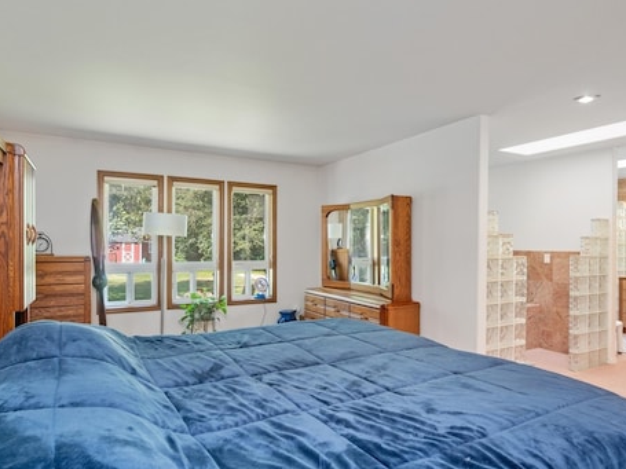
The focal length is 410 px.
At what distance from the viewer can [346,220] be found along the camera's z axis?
5.68m

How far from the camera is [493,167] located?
20.9ft

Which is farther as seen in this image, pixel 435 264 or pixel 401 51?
pixel 435 264

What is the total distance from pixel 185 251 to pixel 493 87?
13.4 ft

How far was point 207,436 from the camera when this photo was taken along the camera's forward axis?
1.15 metres

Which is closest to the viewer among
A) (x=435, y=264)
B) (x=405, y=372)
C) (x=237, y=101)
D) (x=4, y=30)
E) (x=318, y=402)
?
(x=318, y=402)

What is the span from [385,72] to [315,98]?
72 centimetres

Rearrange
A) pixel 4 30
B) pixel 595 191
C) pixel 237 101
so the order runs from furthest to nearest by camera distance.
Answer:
1. pixel 595 191
2. pixel 237 101
3. pixel 4 30

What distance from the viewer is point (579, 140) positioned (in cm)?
474

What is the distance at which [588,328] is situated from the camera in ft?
15.7

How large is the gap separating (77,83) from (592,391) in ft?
12.0

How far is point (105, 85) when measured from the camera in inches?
125

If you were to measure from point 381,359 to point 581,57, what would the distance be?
2280 mm

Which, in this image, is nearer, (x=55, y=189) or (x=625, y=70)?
(x=625, y=70)

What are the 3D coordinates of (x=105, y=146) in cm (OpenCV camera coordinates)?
(-244, -103, 495)

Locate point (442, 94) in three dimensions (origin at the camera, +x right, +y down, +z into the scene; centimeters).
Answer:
(103, -111, 326)

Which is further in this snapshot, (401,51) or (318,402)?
(401,51)

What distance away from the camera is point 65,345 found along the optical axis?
4.50ft

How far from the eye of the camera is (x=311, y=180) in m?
6.36

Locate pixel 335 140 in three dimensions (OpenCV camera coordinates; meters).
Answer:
(0.26, -1.08, 4.81)

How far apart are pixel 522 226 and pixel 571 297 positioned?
59.3 inches

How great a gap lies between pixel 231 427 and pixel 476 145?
3.45 m

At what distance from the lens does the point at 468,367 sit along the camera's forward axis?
1842 mm
